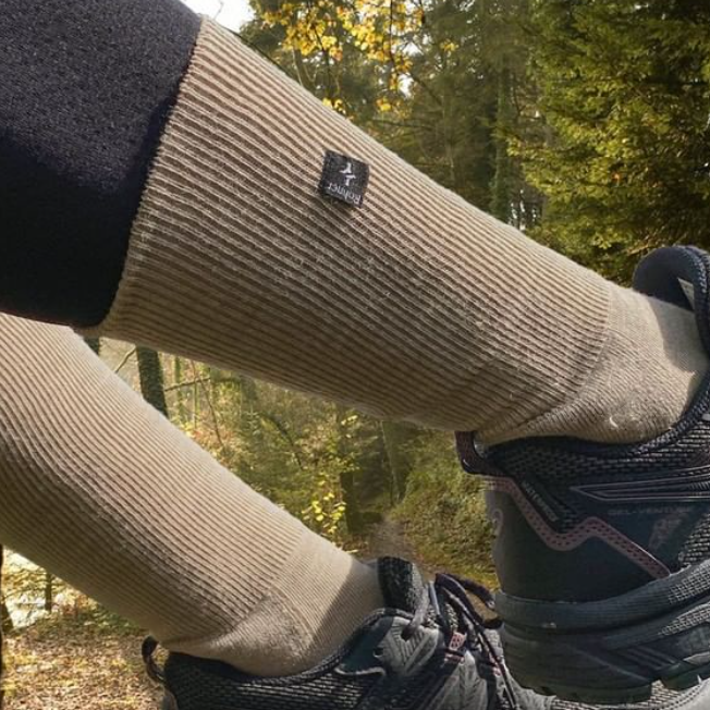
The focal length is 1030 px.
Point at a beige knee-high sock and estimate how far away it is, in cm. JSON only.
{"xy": [377, 280], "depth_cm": 40.3}
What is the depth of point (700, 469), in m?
0.500
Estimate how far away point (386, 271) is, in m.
0.404
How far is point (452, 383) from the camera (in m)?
0.440
